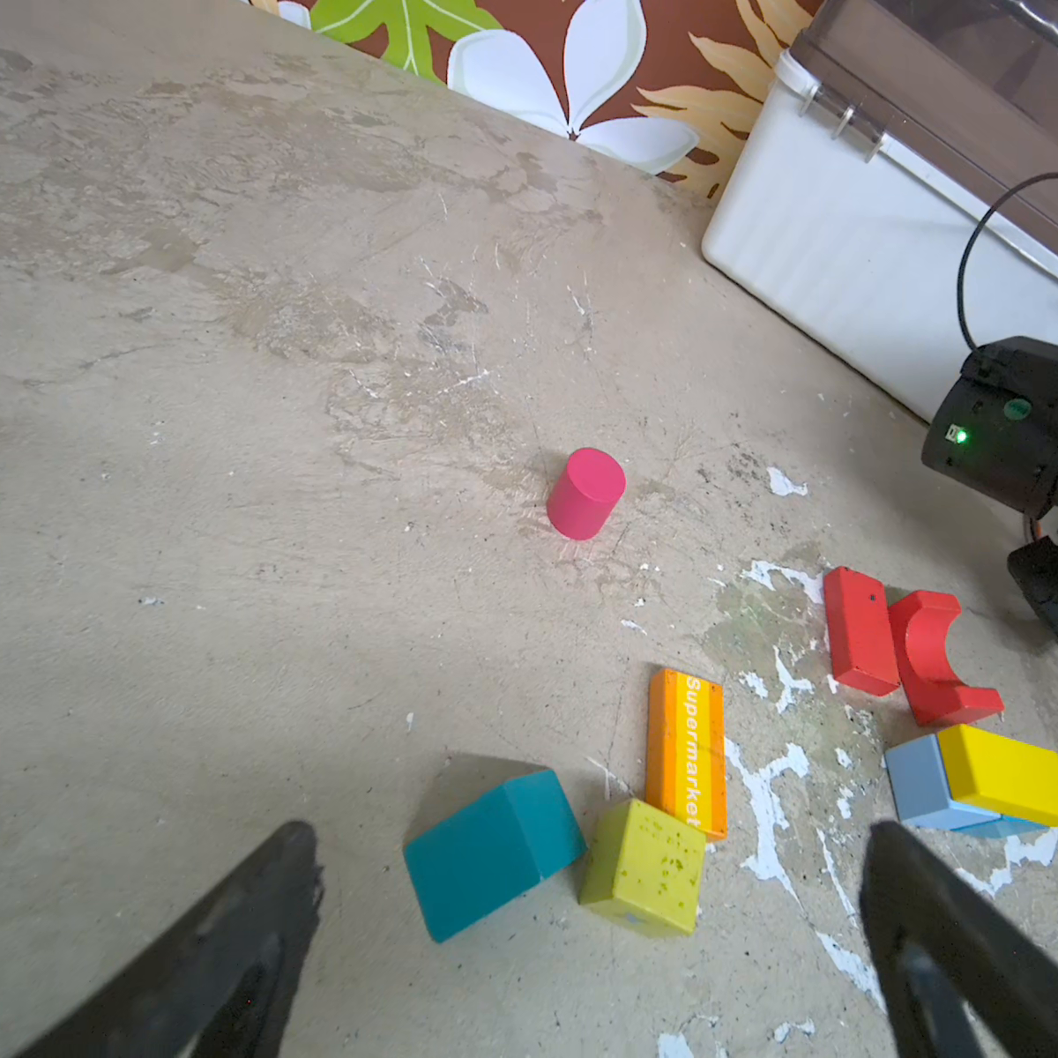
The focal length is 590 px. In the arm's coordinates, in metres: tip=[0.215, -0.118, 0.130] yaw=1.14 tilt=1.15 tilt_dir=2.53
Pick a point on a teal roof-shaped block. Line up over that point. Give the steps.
Teal roof-shaped block: at (490, 856)
Where the gripper would land: (439, 935)
Offset right in the picture: about 0.010 m
Offset up in the picture: about 0.019 m
Picture right, in the arm's axes = (cos(yaw), sin(yaw)) = (cos(1.14), sin(1.14)) = (0.418, 0.909)
Picture up, in the arm's axes = (-sin(yaw), cos(yaw)) = (-0.909, 0.418)
Move = offset right * picture right + offset up * picture up = 0.010 * (0.418, 0.909) + 0.019 * (-0.909, 0.418) = (-0.013, 0.017) m
New position = tip + move = (0.215, -0.118) + (-0.013, 0.017) = (0.202, -0.101) m
Length of the move = sqrt((-0.013)^2 + 0.017^2) = 0.021 m
Lined up before moving (within 0.02 m)? 0.021 >= 0.02, so no
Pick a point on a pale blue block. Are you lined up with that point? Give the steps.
Pale blue block: at (918, 778)
Where the gripper would land: (439, 935)
Offset right in the picture: about 0.205 m
Offset up in the picture: about 0.059 m
Picture right, in the arm's axes = (cos(yaw), sin(yaw)) = (cos(1.14), sin(1.14)) = (0.418, 0.909)
Picture up, in the arm's axes = (-sin(yaw), cos(yaw)) = (-0.909, 0.418)
Move = offset right * picture right + offset up * picture up = 0.205 * (0.418, 0.909) + 0.059 * (-0.909, 0.418) = (0.032, 0.211) m
New position = tip + move = (0.215, -0.118) + (0.032, 0.211) = (0.247, 0.093) m
Length of the move = sqrt(0.032^2 + 0.211^2) = 0.213 m
Lined up (within 0.02 m)? 0.213 >= 0.02, so no
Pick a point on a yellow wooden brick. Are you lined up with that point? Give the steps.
Yellow wooden brick: at (1008, 774)
Where the gripper would land: (439, 935)
Offset right in the picture: about 0.226 m
Offset up in the picture: about 0.057 m
Picture right, in the arm's axes = (cos(yaw), sin(yaw)) = (cos(1.14), sin(1.14)) = (0.418, 0.909)
Picture up, in the arm's axes = (-sin(yaw), cos(yaw)) = (-0.909, 0.418)
Move = offset right * picture right + offset up * picture up = 0.226 * (0.418, 0.909) + 0.057 * (-0.909, 0.418) = (0.043, 0.229) m
New position = tip + move = (0.215, -0.118) + (0.043, 0.229) = (0.258, 0.111) m
Length of the move = sqrt(0.043^2 + 0.229^2) = 0.233 m
Lined up (within 0.02 m)? 0.233 >= 0.02, so no
